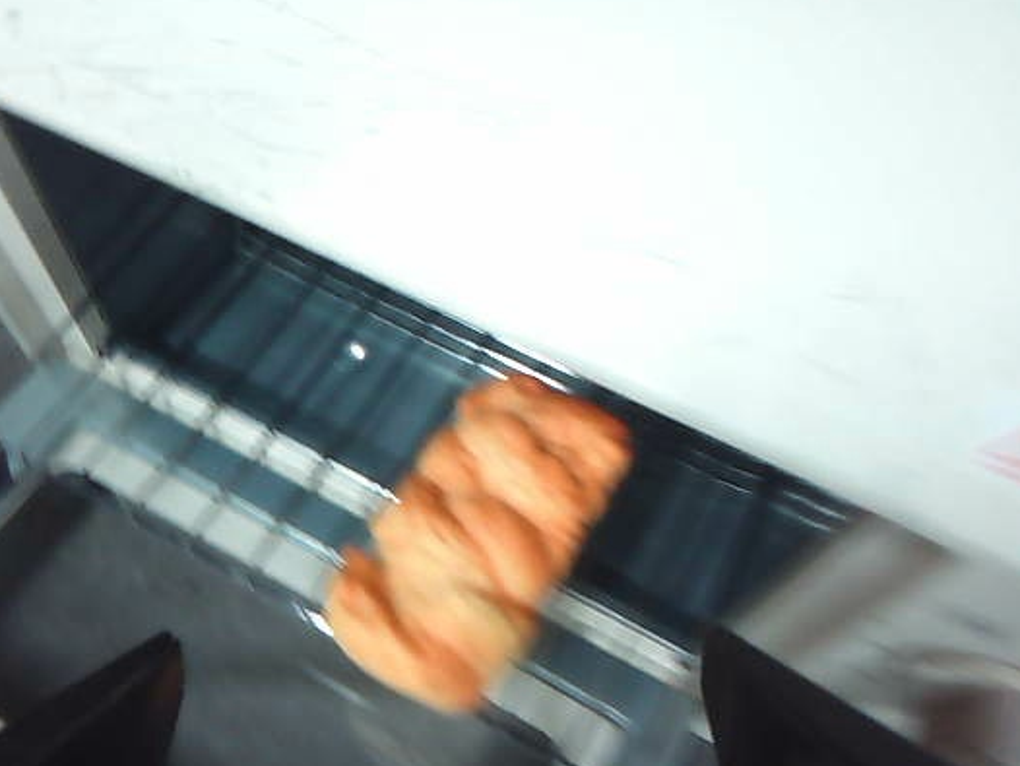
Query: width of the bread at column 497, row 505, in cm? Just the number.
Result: 5.0
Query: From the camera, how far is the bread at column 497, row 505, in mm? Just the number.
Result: 238
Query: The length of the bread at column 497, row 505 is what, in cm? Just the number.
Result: 9.3
